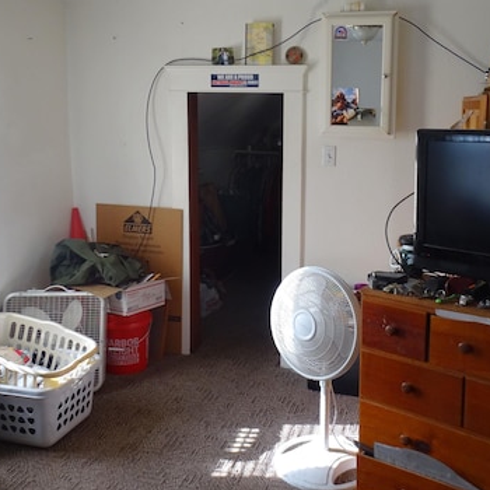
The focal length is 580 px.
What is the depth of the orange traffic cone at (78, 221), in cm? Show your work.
Endpoints: (78, 207), (77, 239)
Real size ≈ 20.1 cm
Apparent size = √((78 - 77)² + (239 - 207)²) = 32 px
Depth = focal length · real size / apparent size = 580 · 20.1 / 32 = 364.3 cm
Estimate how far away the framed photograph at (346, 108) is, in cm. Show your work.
Endpoints: (344, 88), (344, 125)
Real size ≈ 19.8 cm
Apparent size = 125 - 88 = 37 px
Depth = focal length · real size / apparent size = 580 · 19.8 / 37 = 310.4 cm
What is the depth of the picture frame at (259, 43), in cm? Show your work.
Endpoints: (259, 20), (259, 65)
Real size ≈ 25.2 cm
Apparent size = 65 - 20 = 45 px
Depth = focal length · real size / apparent size = 580 · 25.2 / 45 = 324.8 cm
